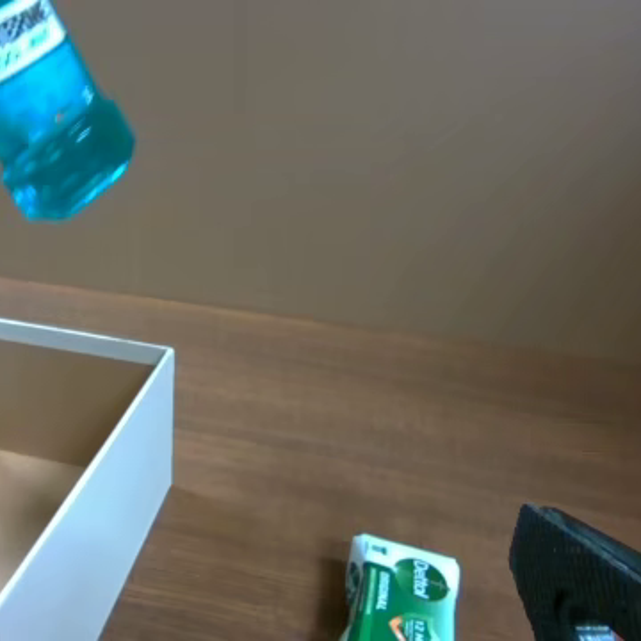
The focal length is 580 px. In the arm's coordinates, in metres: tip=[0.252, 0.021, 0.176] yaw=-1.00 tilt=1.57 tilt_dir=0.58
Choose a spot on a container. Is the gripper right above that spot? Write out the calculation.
Container: at (16, 89)
Spot straight below the gripper: below the picture
Gap right in the picture ≈ -0.117 m
Gap up in the picture ≈ 0.218 m
Picture right, in the arm's axes = (cos(yaw), sin(yaw)) = (cos(-1.00), sin(-1.00)) = (0.540, -0.841)
Picture up, in the arm's axes = (-sin(yaw), cos(yaw)) = (0.841, 0.540)
Move = gap right · picture right + gap up · picture up = -0.117 · (0.540, -0.841) + 0.218 · (0.841, 0.540) = (0.120, 0.216) m
Goal = tip + move = (0.252, 0.021) + (0.120, 0.216) = (0.372, 0.237) m
Distance to move = √(0.120² + 0.216²) = 0.247 m
Lined up (within 0.02 m)? 0.247 ≥ 0.02, so no
